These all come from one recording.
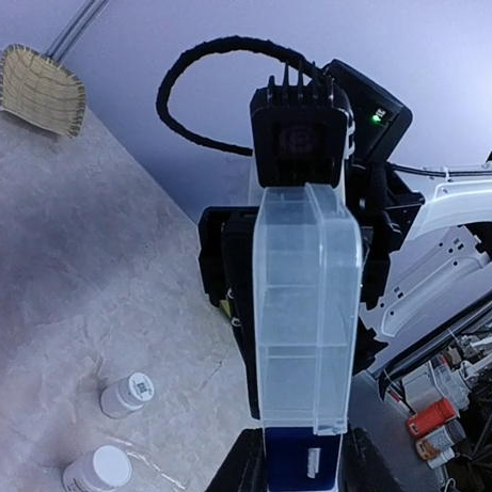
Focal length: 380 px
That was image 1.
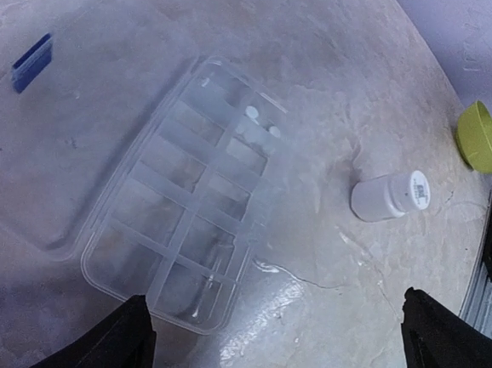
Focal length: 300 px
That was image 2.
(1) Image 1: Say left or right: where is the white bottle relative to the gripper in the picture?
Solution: Left.
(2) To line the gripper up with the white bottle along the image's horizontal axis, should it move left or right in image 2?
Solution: Right.
